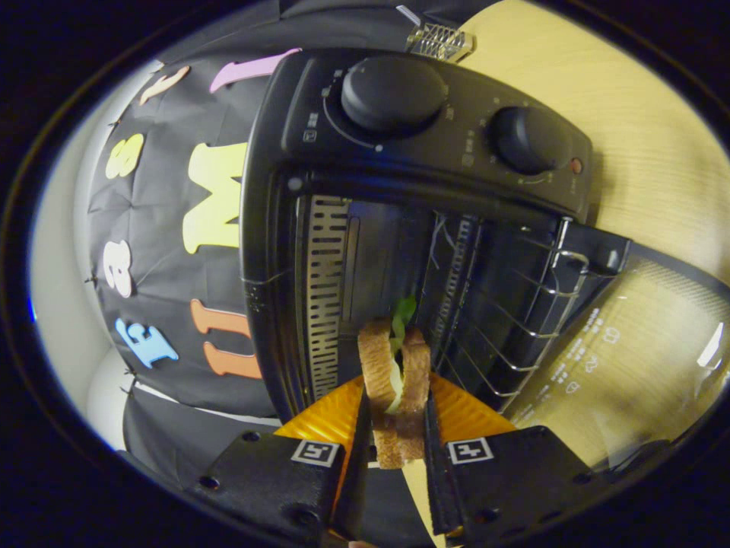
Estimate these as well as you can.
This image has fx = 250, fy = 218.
foreground pick, the oven at 328,152 vs the spot at 541,389 = the oven at 328,152
estimated depth of the spot at 450,422 = 7.7 cm
distance camera to the spot at 219,188 = 52.5 cm
the spot at 263,218 distance from viewpoint = 8.4 cm
depth reading for the spot at 453,405 = 9.0 cm
distance the spot at 263,218 to the oven at 328,152 = 3.6 cm
est. distance the spot at 326,152 to the spot at 450,422 = 12.6 cm
